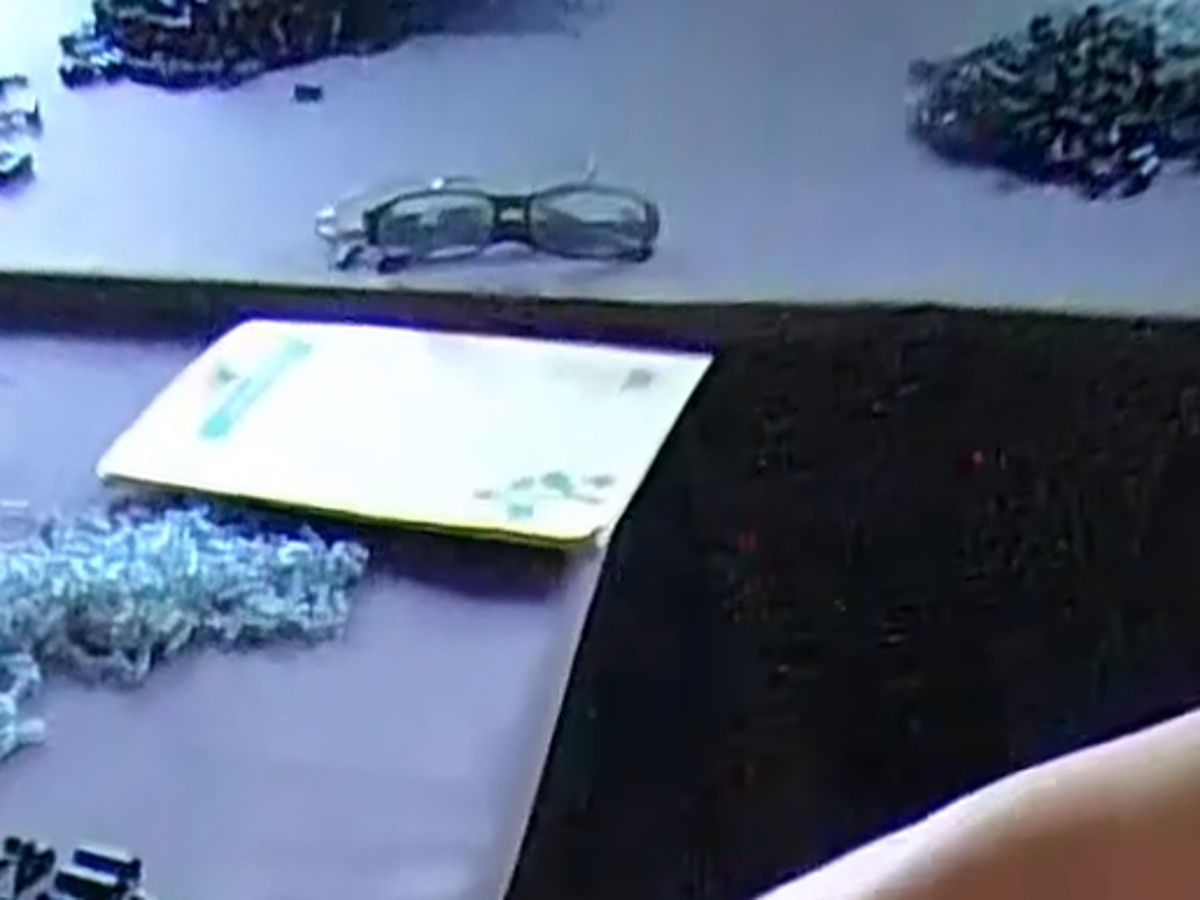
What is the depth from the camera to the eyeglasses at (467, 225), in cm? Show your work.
Edge pixels: (315, 229), (660, 214)
Physical size across the view ≈ 15.3 cm
Apparent size = √((660 - 315)² + (229 - 214)²) = 345 px
Focal length ≈ 1630 px
Distance from the camera = focal length × physical size / apparent size = 1630 × 15.3 / 345 = 72.3 cm
